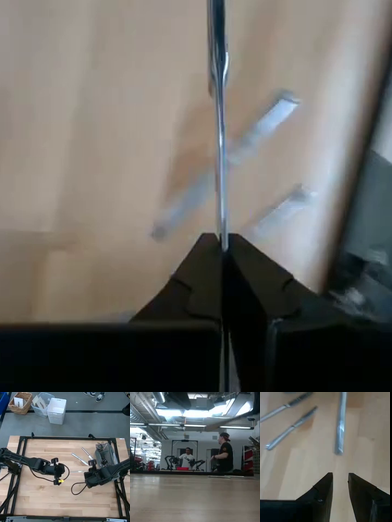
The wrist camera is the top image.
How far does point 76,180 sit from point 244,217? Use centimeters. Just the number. 19.1
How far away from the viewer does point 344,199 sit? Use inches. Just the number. 19.6
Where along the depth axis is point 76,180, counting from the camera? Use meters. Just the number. 0.278
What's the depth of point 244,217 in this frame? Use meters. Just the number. 0.394
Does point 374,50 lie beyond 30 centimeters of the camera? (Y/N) Y
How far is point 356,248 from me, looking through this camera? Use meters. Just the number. 0.508
